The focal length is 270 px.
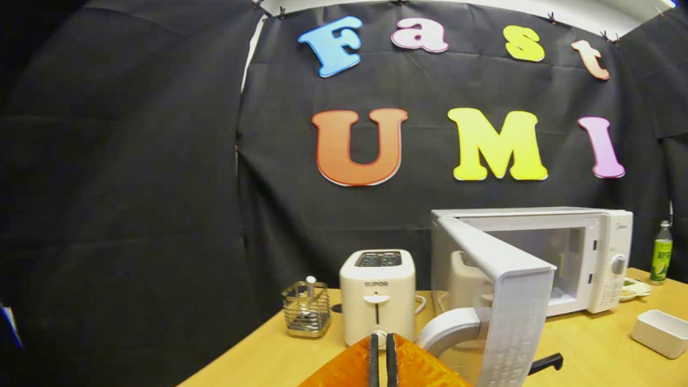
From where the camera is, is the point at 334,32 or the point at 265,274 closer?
the point at 265,274

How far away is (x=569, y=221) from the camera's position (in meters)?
0.358

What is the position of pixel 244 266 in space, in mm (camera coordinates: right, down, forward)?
(-351, 271, 844)

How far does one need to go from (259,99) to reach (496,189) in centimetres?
93.7

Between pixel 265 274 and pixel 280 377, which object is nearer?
pixel 280 377

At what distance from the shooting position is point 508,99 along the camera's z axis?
811mm

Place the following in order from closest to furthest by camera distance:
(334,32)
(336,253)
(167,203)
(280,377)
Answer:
1. (280,377)
2. (167,203)
3. (336,253)
4. (334,32)

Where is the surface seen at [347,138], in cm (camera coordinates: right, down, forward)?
(0.8, -21.1, 89.2)

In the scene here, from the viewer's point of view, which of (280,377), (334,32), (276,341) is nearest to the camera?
(280,377)

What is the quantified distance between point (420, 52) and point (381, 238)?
0.828 meters

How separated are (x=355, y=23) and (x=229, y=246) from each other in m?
1.134

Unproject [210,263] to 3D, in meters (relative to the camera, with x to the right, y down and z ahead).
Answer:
(-0.431, 0.232, 0.748)

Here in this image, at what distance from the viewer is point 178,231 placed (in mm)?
680

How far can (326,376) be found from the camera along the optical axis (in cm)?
8.9

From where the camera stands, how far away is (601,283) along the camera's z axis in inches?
12.12

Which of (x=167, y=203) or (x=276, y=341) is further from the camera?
(x=167, y=203)

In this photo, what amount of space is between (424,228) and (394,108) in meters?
0.488

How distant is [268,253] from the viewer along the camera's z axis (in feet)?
2.850

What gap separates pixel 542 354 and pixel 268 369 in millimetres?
420

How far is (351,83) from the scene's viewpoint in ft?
3.056

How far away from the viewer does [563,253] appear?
41.9 centimetres

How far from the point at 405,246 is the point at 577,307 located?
549 mm

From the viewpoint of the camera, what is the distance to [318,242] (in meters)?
0.852
